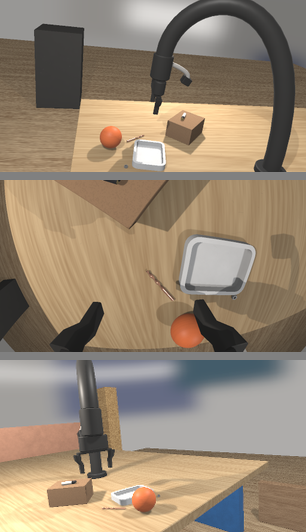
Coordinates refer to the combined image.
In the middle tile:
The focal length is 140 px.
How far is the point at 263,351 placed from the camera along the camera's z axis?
166.1 centimetres

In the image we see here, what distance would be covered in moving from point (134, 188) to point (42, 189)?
0.606ft

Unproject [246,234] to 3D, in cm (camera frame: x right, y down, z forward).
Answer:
(15.5, -5.3, 19.7)

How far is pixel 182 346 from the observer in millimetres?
217

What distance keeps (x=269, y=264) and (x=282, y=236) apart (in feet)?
0.21

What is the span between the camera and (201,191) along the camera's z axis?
17.4 cm

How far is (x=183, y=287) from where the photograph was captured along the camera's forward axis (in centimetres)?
21.8

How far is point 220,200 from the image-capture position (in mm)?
178

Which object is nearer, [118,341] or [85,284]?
[85,284]

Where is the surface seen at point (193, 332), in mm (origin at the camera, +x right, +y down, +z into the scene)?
(66, 108, 209)

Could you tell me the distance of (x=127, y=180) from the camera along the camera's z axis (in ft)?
0.39

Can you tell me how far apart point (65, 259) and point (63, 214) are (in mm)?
79

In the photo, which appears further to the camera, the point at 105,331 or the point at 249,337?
the point at 249,337

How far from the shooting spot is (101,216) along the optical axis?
19.2 cm

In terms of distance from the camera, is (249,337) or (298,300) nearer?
(298,300)

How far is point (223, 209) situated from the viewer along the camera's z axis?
184mm

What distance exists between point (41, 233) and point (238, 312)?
0.43 m
